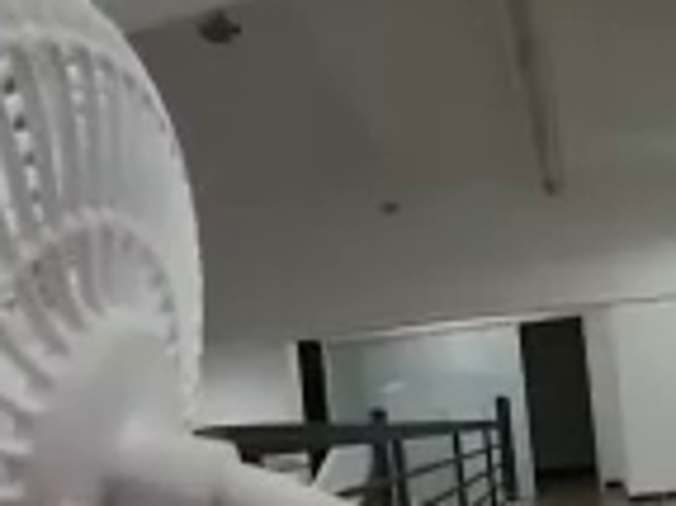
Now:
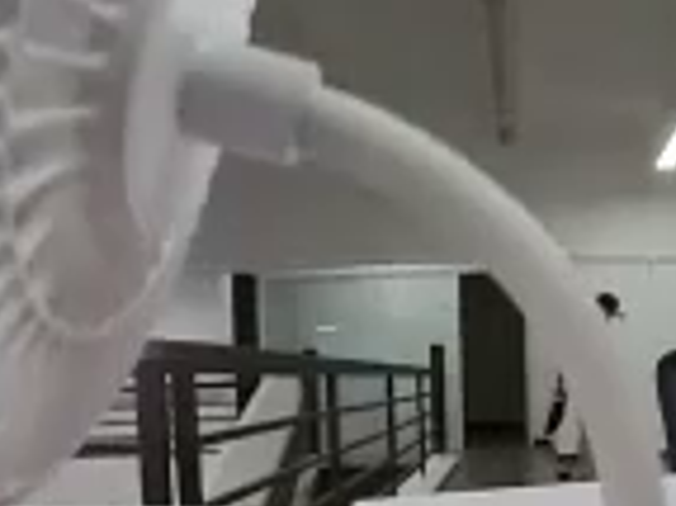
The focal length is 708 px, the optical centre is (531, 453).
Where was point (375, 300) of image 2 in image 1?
[439, 355]
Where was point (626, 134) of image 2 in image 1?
[670, 174]
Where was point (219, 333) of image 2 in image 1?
[289, 410]
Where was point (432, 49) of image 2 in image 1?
[471, 110]
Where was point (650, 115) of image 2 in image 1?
out of view
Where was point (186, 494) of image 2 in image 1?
out of view
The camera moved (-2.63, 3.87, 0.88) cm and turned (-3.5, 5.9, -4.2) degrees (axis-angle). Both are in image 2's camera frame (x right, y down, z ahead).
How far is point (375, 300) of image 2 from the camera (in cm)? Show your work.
Match in image 1: (439, 355)
Lens distortion: small
Without the rotation = (439, 355) rotated by (3.5, -5.9, 4.2) degrees = (372, 299)
Shift in x = 372 - 375 = -3 px, too small to triangulate
Estimated depth ~ 559.9 cm
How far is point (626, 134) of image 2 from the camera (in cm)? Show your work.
Match in image 1: (670, 174)
Lens distortion: too large to triangulate
Estimated depth ~ 529.0 cm
